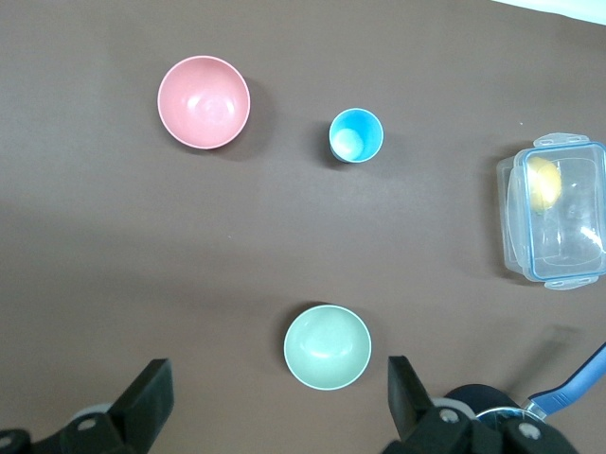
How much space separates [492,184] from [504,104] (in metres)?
0.13

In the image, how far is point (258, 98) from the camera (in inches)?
23.02

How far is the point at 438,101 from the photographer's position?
595mm

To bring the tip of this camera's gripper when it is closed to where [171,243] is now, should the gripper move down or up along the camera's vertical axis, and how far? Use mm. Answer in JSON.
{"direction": "up", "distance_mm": 35}

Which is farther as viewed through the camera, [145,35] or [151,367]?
[145,35]

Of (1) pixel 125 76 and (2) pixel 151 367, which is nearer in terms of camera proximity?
(2) pixel 151 367

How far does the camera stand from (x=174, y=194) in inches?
23.19

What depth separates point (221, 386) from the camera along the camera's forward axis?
611mm

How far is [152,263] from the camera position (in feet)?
1.95

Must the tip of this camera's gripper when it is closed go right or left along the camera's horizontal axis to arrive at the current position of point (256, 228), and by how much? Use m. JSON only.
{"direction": "left", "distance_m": 0.069}

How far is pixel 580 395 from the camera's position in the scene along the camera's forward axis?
1.772ft

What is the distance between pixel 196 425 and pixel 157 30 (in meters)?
0.65

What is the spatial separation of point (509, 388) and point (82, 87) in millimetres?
868

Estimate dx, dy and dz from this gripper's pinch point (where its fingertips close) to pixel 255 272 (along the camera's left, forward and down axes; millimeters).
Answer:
(71, 438, 13)

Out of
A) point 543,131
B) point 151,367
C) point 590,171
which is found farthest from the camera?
point 543,131

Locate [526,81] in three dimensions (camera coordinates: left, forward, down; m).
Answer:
(-0.366, 0.598, -0.242)

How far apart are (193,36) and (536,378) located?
81.1 cm

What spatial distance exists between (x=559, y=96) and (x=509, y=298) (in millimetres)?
347

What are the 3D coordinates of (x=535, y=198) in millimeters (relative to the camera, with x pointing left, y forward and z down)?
(-356, 562, -47)

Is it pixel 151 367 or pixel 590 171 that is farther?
pixel 590 171

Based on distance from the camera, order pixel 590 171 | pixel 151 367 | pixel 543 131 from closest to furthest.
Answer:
pixel 151 367 → pixel 590 171 → pixel 543 131

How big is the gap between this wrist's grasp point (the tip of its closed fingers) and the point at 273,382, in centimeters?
49.5

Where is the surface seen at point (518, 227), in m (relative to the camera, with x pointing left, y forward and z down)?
(-0.325, 0.555, -0.002)

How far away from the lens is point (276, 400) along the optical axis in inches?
24.29

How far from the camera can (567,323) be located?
0.63 metres

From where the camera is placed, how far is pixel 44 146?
576 millimetres

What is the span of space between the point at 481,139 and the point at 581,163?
0.494 feet
